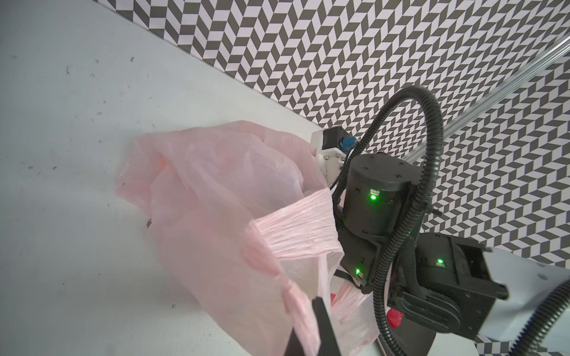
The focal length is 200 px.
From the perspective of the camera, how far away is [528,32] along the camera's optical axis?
1.751ft

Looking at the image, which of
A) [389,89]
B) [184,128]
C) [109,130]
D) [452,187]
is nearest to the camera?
[109,130]

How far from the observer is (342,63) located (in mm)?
533

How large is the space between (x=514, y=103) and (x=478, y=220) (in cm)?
37.7

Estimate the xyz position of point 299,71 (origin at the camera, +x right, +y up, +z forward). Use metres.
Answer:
(-0.013, 0.301, 0.531)

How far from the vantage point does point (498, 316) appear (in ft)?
0.498

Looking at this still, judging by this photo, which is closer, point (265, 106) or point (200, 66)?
point (200, 66)

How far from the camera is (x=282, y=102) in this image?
0.586 m

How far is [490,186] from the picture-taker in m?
0.662

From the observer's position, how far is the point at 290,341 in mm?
67

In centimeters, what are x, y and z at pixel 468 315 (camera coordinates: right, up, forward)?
(13.2, -9.3, 16.2)

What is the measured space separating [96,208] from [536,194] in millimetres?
963

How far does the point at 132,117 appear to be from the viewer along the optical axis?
288mm

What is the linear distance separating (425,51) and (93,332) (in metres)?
0.788

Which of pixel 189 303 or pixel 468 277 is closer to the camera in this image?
pixel 468 277

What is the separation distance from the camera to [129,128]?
27.8 centimetres

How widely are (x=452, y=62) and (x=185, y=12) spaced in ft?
2.251

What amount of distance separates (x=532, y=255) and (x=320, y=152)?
0.711 m

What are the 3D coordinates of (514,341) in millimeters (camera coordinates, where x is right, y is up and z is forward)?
(152, -101, 143)

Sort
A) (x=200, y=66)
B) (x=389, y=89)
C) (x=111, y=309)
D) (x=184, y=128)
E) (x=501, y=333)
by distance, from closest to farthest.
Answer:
(x=501, y=333) → (x=111, y=309) → (x=184, y=128) → (x=200, y=66) → (x=389, y=89)

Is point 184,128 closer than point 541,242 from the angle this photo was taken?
Yes

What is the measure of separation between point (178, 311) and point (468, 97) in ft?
3.108

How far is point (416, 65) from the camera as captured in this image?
57.1cm
